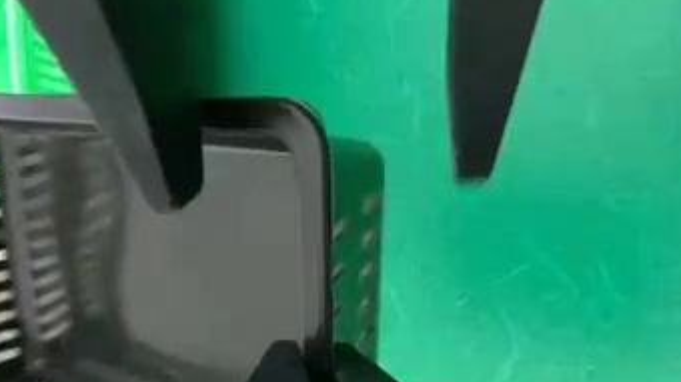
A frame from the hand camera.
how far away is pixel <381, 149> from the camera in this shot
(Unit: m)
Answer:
around 0.302 m
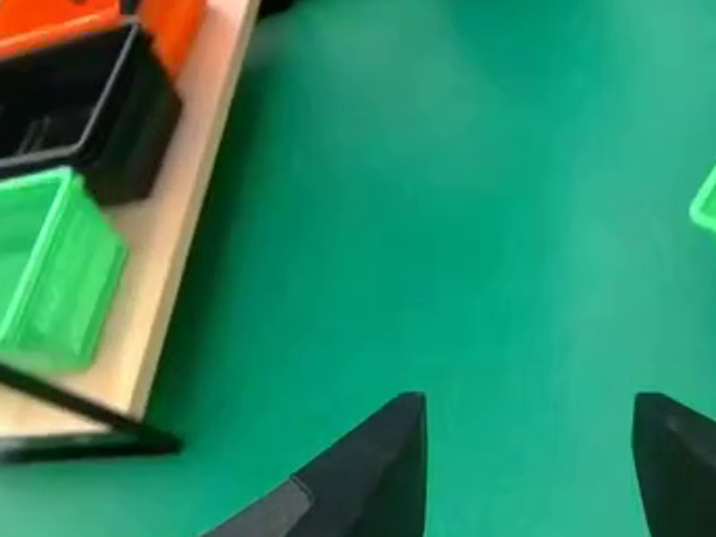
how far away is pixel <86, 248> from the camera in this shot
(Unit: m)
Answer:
around 0.434 m
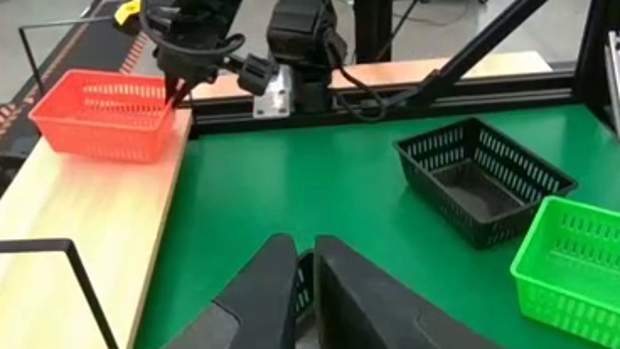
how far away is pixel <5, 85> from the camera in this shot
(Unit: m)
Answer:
around 2.920 m
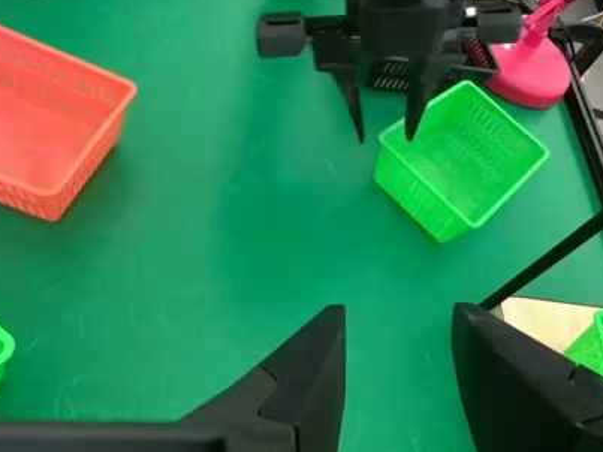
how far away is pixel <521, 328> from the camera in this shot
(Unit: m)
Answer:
around 0.342 m
